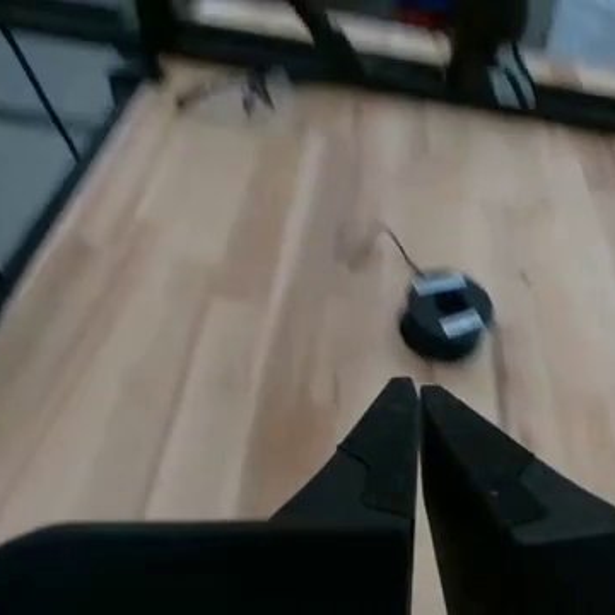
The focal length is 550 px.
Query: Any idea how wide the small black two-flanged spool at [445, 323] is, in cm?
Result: ~6.0cm
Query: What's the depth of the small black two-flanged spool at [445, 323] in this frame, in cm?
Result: ~40.5cm
